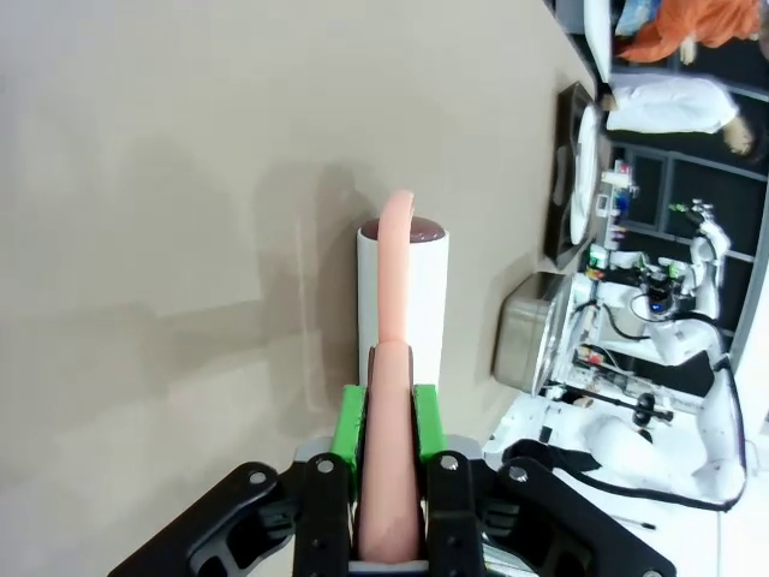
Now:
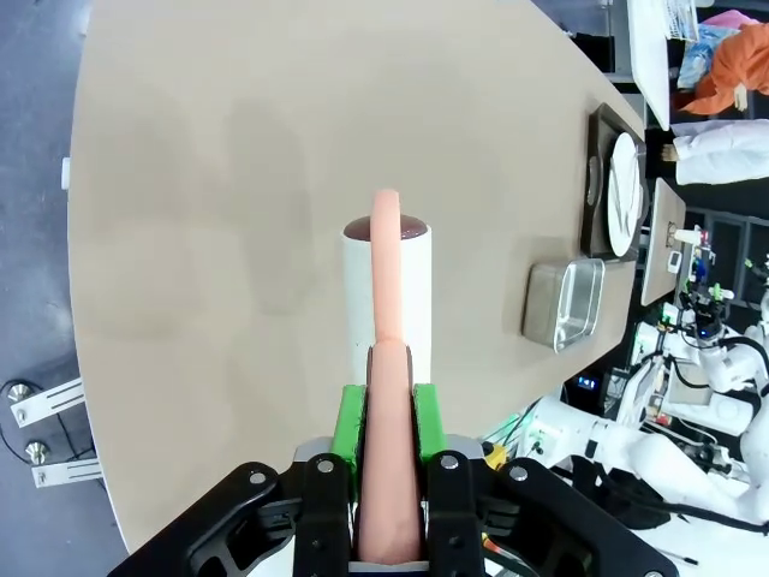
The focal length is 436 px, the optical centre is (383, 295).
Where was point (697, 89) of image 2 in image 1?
[636, 37]
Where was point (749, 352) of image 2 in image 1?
[701, 326]
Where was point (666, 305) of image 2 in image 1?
[593, 247]
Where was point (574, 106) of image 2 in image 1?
[548, 89]
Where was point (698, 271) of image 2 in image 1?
[619, 204]
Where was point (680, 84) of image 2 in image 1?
[618, 32]
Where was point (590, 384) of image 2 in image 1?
hidden
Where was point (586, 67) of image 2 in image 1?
[558, 38]
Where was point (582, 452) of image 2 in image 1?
[535, 437]
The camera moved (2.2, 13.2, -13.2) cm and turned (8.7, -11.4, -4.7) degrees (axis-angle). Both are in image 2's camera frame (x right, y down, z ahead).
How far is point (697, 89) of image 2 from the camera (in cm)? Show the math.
Match in image 1: (636, 37)
Lens distortion: too large to triangulate
Estimated depth ≈ 139.2 cm
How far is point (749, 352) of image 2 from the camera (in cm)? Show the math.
Match in image 1: (701, 326)
Lens distortion: too large to triangulate
Estimated depth ≈ 86.3 cm
